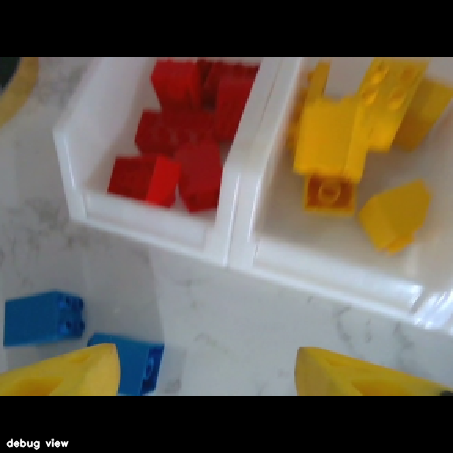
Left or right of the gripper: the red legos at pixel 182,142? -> Left, I think.
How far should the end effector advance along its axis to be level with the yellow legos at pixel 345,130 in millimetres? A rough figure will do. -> Around 110 mm forward.
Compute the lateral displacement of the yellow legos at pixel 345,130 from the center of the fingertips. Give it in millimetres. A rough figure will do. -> Probably 76 mm to the right.
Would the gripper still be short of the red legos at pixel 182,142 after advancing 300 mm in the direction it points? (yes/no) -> no
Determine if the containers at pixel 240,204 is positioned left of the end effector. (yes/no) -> no
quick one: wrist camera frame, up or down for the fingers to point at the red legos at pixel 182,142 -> Up from the camera's view.
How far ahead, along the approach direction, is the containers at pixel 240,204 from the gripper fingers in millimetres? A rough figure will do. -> Roughly 89 mm.
